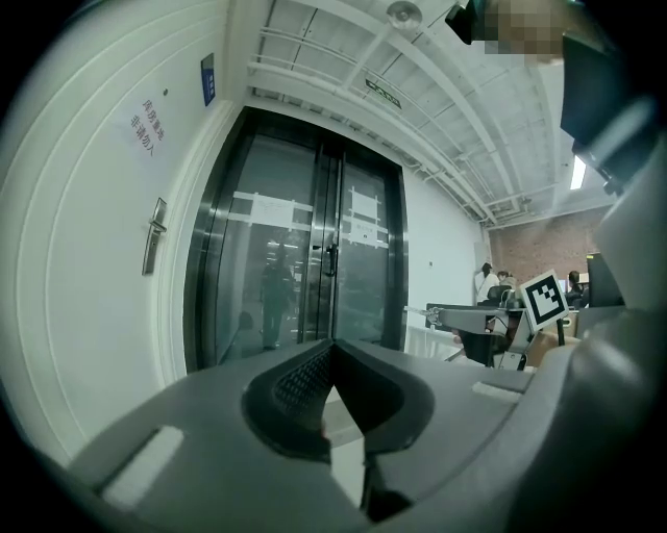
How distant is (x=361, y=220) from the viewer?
4.690ft

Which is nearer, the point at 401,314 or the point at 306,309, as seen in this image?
the point at 306,309

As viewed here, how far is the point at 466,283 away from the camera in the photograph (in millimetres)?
2055

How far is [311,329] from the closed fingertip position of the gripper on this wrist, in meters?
1.147

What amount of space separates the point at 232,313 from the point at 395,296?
142.1 centimetres

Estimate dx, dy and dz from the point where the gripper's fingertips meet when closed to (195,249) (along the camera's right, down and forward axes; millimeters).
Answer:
(-835, -143, 671)

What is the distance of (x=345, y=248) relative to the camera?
1326mm

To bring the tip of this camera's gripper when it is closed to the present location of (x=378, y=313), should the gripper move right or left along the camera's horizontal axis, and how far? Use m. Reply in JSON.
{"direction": "right", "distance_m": 0.445}

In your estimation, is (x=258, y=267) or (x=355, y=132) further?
(x=355, y=132)

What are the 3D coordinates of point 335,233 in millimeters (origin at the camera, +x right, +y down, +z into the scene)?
(32, -251, 1278)

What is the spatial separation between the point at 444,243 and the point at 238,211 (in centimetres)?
233.6

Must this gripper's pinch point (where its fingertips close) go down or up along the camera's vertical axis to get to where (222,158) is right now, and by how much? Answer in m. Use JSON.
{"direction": "up", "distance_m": 0.797}

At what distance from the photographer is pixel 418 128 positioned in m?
1.177

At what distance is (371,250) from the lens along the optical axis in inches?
57.01

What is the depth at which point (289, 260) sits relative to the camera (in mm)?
1138

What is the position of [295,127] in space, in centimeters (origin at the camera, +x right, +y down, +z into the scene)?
(-33.0, -126.6, 116.4)

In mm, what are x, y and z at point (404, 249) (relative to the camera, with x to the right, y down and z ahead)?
(732, -146, 1473)

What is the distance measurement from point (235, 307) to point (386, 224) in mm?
1547

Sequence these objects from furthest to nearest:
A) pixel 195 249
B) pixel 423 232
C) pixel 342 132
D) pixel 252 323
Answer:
pixel 423 232 → pixel 342 132 → pixel 252 323 → pixel 195 249

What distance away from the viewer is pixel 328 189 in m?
1.300

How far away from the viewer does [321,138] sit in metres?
1.294

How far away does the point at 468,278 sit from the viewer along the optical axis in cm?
210.5

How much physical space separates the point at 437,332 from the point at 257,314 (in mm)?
1555

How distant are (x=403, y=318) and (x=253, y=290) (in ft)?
4.386

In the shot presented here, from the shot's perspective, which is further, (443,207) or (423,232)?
(443,207)

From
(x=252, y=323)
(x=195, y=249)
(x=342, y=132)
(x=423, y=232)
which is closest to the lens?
(x=195, y=249)

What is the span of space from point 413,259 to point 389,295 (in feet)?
1.476
